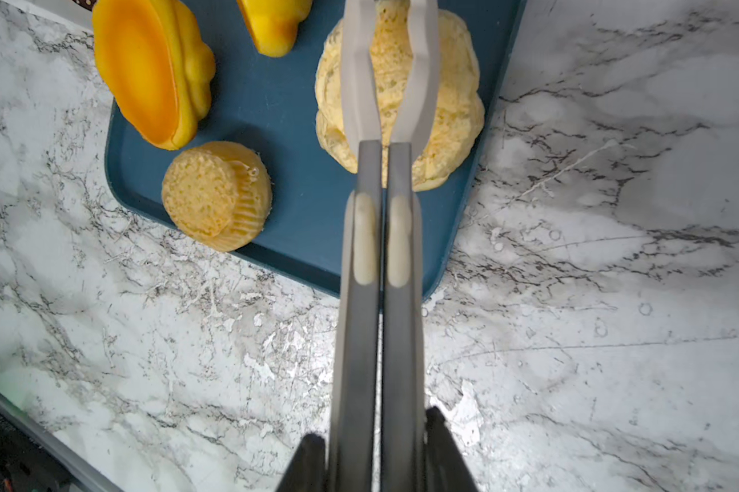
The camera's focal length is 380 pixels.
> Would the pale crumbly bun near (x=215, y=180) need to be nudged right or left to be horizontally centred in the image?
right
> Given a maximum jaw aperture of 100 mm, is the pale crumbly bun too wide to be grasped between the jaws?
nope
